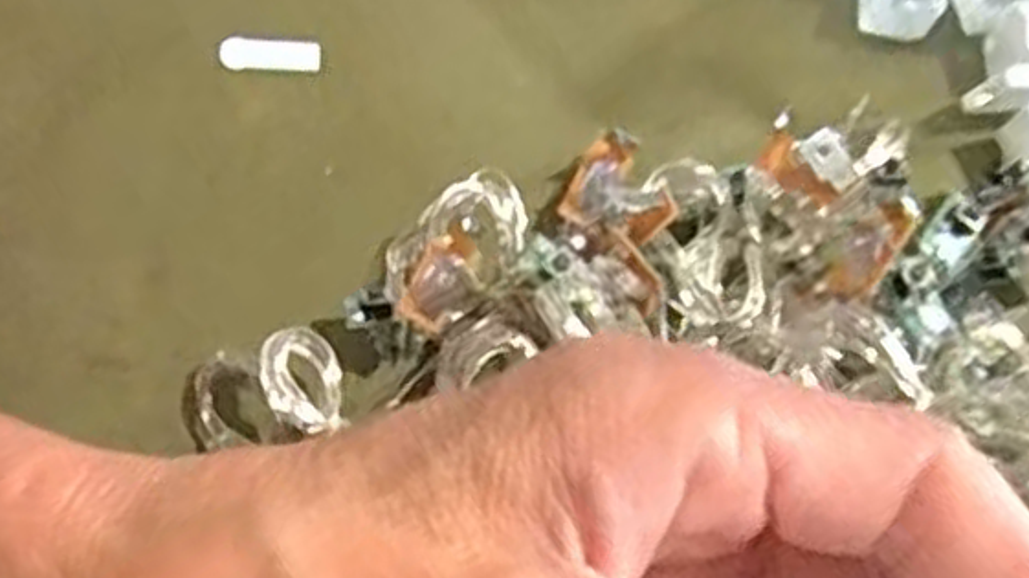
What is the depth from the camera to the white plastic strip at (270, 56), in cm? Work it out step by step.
Opposite edges: (217, 54), (322, 57)
Real size across the line of sight: about 2.4 cm
Apparent size = sqrt((322 - 217)^2 + (57 - 54)^2) = 105 px
Focal length: about 1190 px
Depth = focal length * real size / apparent size = 1190 * 2.4 / 105 = 27.2 cm
